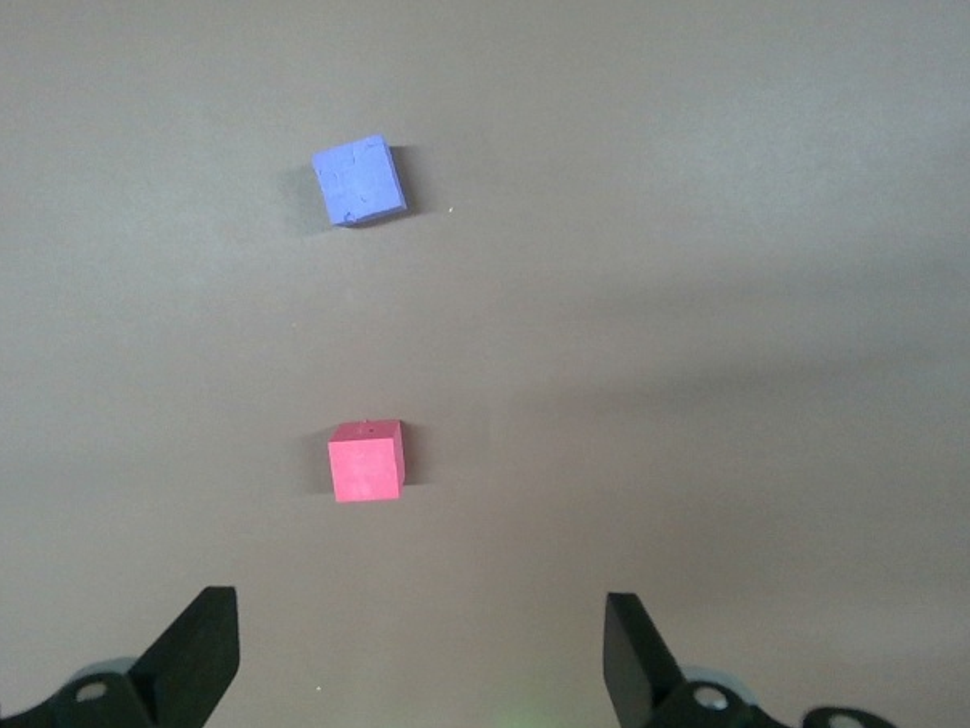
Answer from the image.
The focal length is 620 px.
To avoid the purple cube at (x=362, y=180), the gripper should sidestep right.
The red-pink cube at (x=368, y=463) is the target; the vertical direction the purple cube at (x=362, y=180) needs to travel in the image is down.
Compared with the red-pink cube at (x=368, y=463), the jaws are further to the right in the image.
